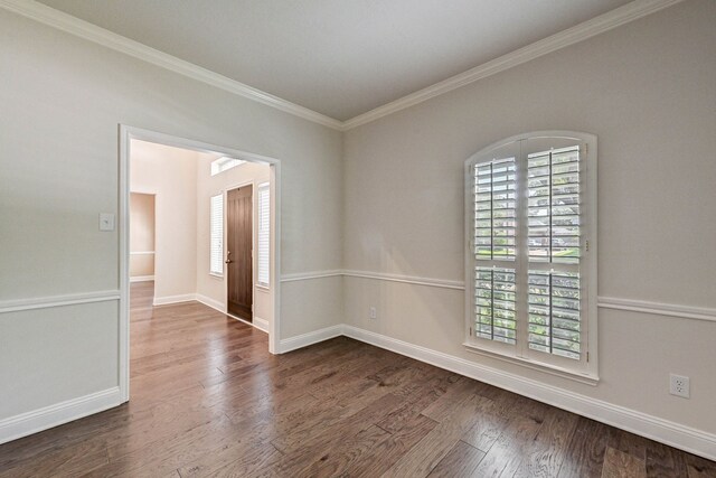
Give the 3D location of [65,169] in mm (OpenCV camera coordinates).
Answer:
(-2123, -503, 2191)

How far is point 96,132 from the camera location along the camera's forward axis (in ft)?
7.59

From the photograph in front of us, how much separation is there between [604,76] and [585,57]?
8.4 inches

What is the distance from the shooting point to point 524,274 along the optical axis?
2514 mm

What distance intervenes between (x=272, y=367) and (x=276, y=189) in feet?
6.31

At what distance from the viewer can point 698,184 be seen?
188cm

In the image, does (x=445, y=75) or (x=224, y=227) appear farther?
(x=224, y=227)

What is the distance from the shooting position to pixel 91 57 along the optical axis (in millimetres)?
2293

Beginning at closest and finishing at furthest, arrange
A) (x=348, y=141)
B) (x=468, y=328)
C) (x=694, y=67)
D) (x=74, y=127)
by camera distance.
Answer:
(x=694, y=67) → (x=74, y=127) → (x=468, y=328) → (x=348, y=141)

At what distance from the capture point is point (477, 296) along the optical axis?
281 cm

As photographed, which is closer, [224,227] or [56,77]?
[56,77]

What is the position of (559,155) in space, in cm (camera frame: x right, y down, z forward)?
(156, -65, 234)

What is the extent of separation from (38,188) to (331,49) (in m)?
2.38

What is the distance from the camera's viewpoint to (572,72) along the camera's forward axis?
232 centimetres

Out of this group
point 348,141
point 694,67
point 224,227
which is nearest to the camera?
point 694,67

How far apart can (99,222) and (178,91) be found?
1.32 meters

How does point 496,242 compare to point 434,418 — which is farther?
point 496,242

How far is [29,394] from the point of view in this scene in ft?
6.77

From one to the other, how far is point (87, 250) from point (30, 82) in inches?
47.0

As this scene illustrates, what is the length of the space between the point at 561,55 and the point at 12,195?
4074 millimetres

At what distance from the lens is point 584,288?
2.23 m

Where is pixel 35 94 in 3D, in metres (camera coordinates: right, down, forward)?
(-2.23, -1.00, 2.08)

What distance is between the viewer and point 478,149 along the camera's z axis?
9.32 feet
